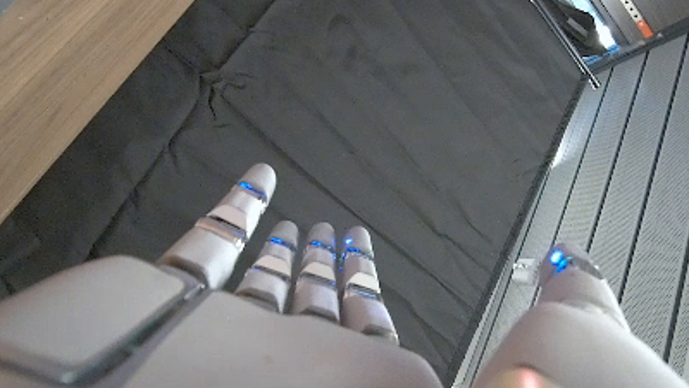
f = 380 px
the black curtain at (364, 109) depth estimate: 83 cm
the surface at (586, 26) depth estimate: 201 cm
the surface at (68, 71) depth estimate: 42 cm
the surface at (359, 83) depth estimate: 81 cm
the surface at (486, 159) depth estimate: 95 cm
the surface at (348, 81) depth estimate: 80 cm
